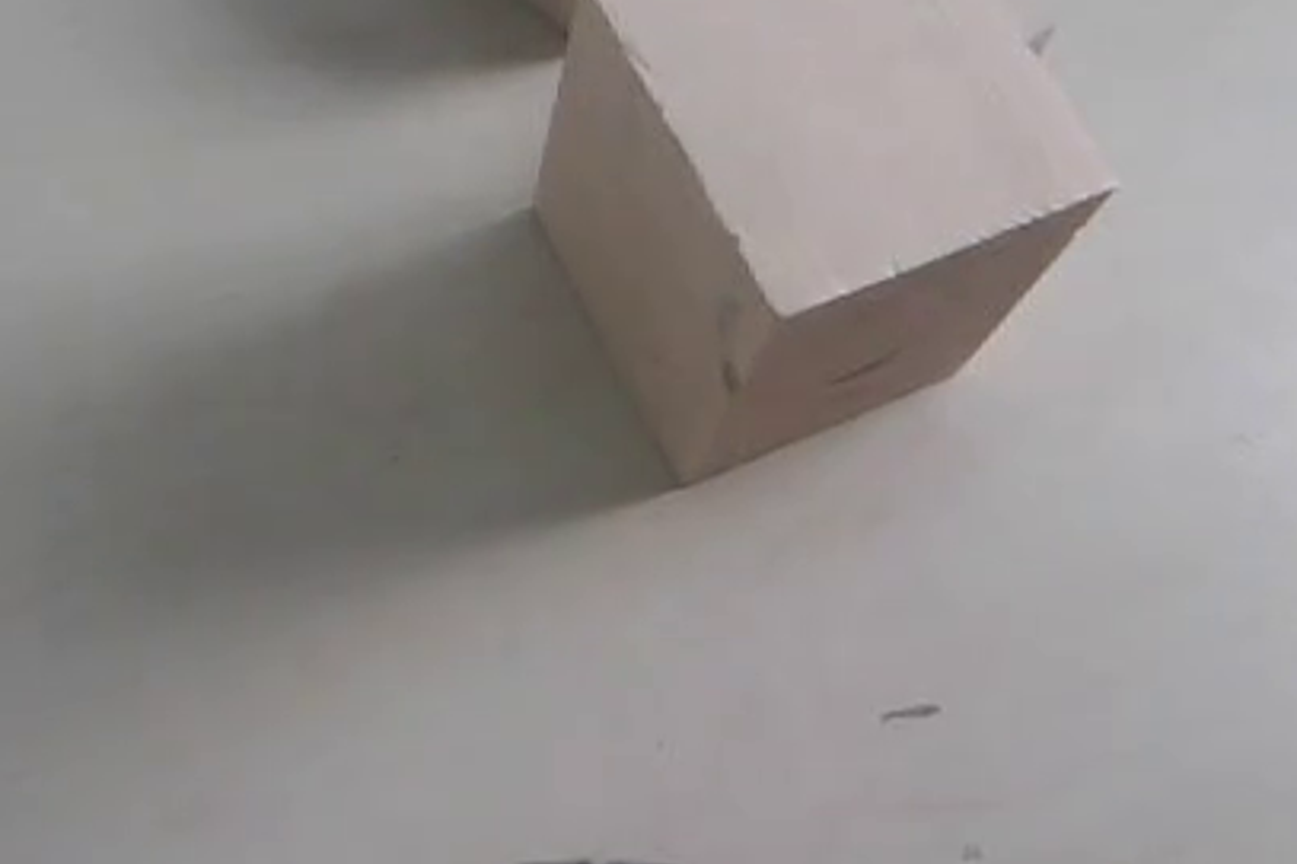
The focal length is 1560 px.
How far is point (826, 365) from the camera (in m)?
0.32
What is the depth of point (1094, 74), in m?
0.42
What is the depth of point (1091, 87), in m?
0.42
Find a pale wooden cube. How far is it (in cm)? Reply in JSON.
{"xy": [817, 161], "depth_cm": 29.7}
